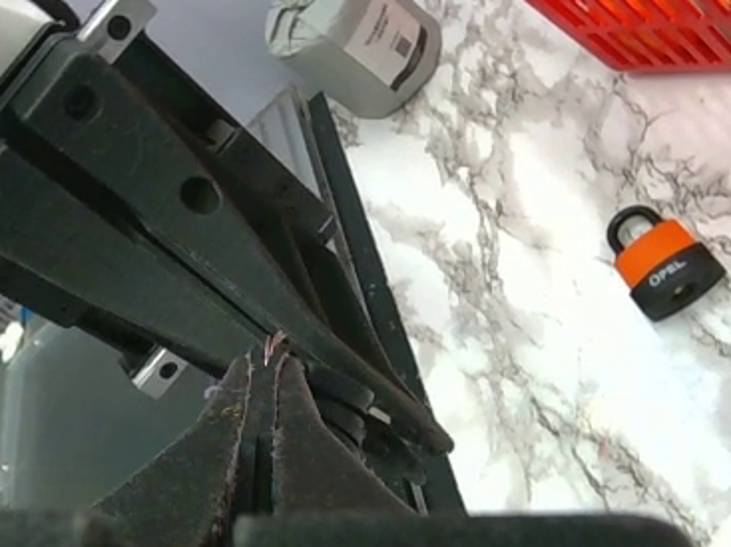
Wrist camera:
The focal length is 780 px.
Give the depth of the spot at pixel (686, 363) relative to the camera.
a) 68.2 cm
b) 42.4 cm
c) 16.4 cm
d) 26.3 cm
b
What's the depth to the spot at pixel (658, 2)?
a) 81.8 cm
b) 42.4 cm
b
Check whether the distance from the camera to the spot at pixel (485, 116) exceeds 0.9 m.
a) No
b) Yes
a
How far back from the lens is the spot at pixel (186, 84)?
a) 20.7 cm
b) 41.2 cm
a
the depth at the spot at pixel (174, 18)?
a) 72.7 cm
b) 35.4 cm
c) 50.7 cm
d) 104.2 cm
a
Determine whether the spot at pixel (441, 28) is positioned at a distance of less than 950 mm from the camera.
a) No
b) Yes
b
